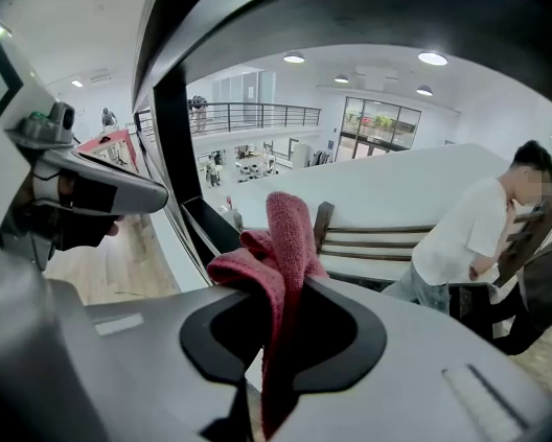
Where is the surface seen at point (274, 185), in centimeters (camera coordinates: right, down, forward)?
(-2.6, -50.6, 219.2)

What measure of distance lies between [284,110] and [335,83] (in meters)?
2.357

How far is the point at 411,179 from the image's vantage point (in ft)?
3.109

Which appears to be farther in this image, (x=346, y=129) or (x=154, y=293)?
(x=346, y=129)

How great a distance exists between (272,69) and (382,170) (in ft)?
16.836

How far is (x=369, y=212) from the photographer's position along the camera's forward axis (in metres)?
1.336

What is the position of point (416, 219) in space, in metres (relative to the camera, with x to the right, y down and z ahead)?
(1.168, 0.024, 1.026)

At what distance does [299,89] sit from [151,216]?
6.470 m

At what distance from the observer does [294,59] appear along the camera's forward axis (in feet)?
7.952

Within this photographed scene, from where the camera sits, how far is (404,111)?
12.586 ft

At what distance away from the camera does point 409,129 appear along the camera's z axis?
4012 millimetres

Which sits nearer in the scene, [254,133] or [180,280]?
[180,280]

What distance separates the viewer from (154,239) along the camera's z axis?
1.078 m

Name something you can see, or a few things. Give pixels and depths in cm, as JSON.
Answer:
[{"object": "red cloth", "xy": [276, 251], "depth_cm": 10.0}]

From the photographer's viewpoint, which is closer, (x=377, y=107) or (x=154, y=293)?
(x=154, y=293)

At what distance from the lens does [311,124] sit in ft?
20.465

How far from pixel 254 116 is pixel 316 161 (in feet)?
12.632

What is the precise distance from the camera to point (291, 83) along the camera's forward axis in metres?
4.377
